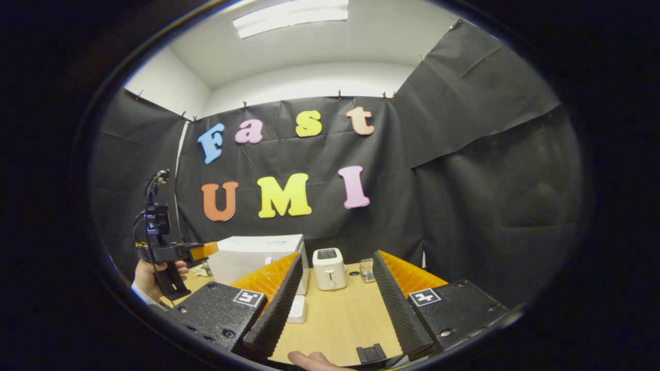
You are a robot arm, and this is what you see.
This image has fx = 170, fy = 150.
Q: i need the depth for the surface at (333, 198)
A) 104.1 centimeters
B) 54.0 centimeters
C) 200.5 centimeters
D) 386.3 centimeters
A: A
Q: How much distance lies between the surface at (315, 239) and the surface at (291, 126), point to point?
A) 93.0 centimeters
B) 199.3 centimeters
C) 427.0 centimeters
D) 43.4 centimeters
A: A
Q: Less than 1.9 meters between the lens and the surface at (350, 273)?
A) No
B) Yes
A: B
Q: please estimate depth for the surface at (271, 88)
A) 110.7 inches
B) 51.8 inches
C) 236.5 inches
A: B
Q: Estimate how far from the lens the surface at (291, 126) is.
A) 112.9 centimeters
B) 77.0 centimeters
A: A
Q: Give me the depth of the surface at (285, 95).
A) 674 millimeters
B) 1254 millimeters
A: B
